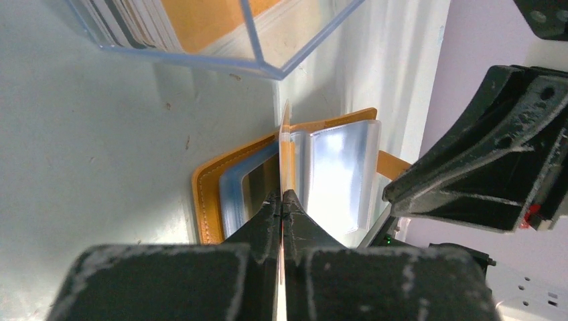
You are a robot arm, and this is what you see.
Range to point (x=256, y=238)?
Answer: 8.5 centimetres
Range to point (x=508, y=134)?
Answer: 17.1 centimetres
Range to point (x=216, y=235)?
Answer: 14.2 centimetres
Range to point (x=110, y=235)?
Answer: 10.0 centimetres
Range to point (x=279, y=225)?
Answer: 9.9 centimetres
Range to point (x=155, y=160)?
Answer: 10.8 centimetres
